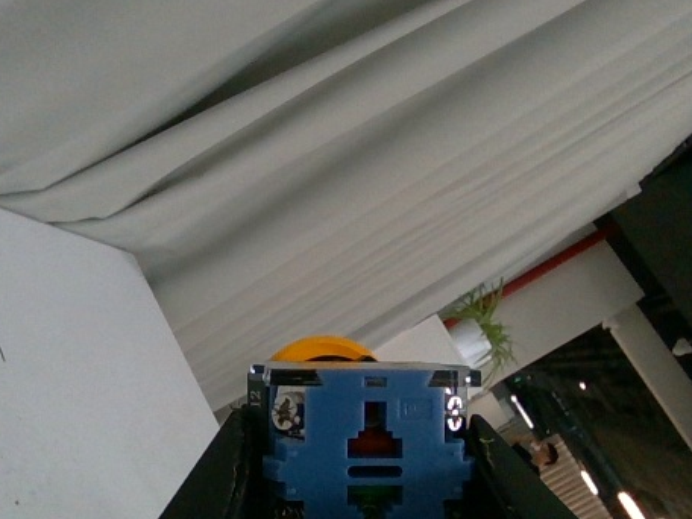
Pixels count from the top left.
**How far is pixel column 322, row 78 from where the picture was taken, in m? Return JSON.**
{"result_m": 0.618}

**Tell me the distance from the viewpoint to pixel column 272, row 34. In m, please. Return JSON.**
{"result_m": 0.558}

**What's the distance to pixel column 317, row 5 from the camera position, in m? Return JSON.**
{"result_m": 0.546}

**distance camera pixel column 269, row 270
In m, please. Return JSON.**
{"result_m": 0.972}

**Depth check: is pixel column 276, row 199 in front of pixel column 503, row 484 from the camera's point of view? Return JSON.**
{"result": false}

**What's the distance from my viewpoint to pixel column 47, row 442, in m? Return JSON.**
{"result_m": 0.486}

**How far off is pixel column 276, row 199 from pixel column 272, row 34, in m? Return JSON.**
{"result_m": 0.357}

